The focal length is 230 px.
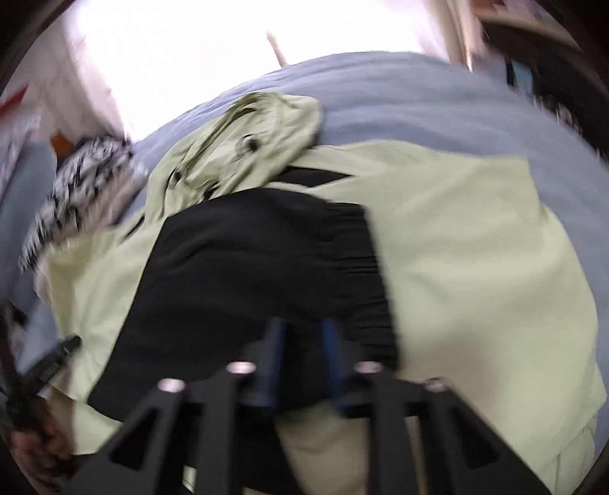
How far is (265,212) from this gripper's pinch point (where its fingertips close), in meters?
0.084

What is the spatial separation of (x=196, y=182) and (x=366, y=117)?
0.216 m

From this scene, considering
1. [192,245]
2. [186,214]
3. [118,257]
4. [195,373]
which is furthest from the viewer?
[118,257]

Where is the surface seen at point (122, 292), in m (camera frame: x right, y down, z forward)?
(-0.181, 0.029, 0.178)

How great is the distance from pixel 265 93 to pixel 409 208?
0.381 meters

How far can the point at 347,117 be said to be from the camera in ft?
0.815

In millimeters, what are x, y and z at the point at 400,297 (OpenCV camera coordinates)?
(46, 17, 107)

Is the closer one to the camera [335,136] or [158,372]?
[158,372]

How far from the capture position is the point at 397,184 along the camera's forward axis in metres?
0.150

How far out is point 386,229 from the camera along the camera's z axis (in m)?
0.132

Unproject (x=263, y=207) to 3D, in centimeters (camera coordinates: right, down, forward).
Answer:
(-3.0, -3.9, 16.4)

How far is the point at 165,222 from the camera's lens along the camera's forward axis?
0.630 ft

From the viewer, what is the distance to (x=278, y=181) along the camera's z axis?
195mm

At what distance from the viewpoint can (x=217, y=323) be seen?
122mm

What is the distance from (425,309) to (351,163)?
135 millimetres

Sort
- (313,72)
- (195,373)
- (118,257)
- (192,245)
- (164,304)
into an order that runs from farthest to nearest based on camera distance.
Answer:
(313,72) → (118,257) → (192,245) → (164,304) → (195,373)

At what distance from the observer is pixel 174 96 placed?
0.785 meters

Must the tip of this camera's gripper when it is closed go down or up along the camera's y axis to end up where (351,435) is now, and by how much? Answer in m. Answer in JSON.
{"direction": "down", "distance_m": 0.040}

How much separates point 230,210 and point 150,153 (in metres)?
0.536

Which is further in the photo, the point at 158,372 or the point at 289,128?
the point at 289,128

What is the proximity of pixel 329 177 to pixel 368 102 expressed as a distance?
7.60 inches

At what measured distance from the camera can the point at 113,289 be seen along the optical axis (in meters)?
0.185

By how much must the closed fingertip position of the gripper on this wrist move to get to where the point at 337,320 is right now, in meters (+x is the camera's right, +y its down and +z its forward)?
(0.014, -0.008, -0.018)

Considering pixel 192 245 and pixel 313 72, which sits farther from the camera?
pixel 313 72

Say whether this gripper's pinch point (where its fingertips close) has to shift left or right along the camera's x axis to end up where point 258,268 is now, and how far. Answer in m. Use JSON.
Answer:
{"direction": "left", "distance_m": 0.028}

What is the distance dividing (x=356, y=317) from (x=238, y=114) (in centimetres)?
39.2

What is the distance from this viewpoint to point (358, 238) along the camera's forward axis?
13.3 cm
